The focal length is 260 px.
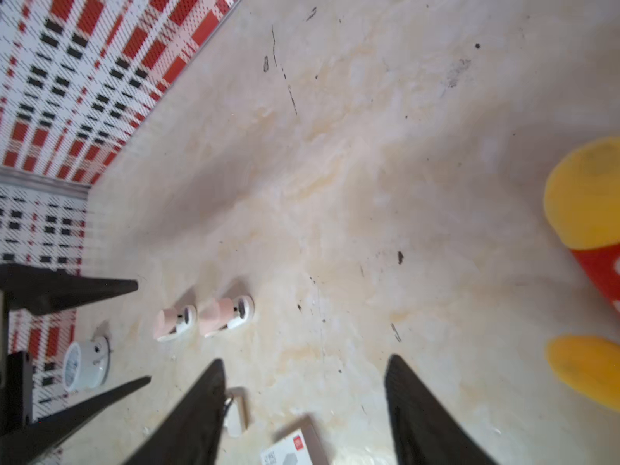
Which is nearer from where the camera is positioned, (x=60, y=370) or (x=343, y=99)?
(x=343, y=99)

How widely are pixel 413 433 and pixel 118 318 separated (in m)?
0.594

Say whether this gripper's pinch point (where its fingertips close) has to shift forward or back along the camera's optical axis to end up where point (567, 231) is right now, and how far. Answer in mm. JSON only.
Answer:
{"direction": "forward", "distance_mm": 18}

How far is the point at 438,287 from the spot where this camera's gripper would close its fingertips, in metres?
0.126

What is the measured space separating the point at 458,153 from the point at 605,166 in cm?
9.2

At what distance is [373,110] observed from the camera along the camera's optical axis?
0.229 meters

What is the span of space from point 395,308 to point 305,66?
10.00 inches

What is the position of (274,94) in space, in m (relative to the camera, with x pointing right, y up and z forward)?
(-0.042, 0.157, 0.311)

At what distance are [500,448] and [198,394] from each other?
174 mm

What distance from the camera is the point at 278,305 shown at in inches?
10.37

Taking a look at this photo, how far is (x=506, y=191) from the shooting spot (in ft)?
0.544

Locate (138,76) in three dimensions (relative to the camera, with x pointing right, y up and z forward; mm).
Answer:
(-366, 312, 539)

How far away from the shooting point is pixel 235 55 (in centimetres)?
37.8

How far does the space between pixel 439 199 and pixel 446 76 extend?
0.089 meters

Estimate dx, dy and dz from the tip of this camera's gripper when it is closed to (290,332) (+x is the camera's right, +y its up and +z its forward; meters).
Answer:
(-0.016, -0.040, 0.155)

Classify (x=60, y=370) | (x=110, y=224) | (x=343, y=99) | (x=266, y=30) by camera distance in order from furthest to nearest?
(x=60, y=370) → (x=110, y=224) → (x=266, y=30) → (x=343, y=99)

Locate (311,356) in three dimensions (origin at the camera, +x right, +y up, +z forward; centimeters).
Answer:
(0.1, -10.3, 23.3)

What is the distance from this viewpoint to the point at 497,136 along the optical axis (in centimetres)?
17.3

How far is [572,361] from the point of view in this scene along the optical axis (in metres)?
0.107

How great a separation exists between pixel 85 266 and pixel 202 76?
579mm

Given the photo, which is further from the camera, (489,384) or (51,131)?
(51,131)

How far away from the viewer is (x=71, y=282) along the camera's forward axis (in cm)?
18.7

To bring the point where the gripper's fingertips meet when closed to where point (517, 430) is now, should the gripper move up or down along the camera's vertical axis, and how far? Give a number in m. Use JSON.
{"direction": "down", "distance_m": 0.054}

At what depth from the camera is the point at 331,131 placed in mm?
253

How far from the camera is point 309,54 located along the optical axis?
286mm

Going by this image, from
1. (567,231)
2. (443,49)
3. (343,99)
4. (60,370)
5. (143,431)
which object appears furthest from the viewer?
(60,370)

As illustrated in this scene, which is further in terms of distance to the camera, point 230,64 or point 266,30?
point 230,64
